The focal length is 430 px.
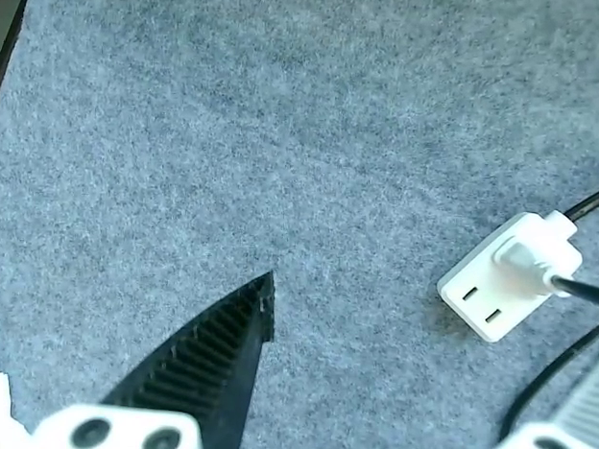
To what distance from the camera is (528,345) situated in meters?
0.183

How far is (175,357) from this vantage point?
9.5 centimetres

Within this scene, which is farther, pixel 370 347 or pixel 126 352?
pixel 126 352

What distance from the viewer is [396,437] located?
0.196m

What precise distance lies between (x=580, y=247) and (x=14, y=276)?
0.942ft

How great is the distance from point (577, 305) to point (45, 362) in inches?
10.52

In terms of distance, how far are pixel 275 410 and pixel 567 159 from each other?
0.171 m

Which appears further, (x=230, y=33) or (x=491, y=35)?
(x=230, y=33)

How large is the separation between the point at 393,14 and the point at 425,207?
88 millimetres

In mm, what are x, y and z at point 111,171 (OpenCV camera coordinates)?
(-101, -29, 234)

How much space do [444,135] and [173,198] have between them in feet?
0.446

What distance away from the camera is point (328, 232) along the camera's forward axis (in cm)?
20.4

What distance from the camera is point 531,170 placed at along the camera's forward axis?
18.3 cm

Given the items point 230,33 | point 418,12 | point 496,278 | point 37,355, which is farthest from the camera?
point 37,355

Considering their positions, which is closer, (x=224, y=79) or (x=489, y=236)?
(x=489, y=236)

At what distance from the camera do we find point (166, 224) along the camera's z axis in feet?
0.739

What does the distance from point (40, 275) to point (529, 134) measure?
25.8 cm

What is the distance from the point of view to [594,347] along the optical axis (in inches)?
6.97

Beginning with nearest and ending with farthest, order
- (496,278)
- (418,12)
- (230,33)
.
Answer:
(496,278) → (418,12) → (230,33)

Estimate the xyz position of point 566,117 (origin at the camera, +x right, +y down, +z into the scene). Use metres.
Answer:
(0.110, -0.044, 0.180)

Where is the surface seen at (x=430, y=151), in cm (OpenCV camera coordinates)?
(5.8, -3.3, 19.3)

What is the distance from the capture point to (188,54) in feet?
0.732

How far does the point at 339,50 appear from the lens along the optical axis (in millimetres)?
204
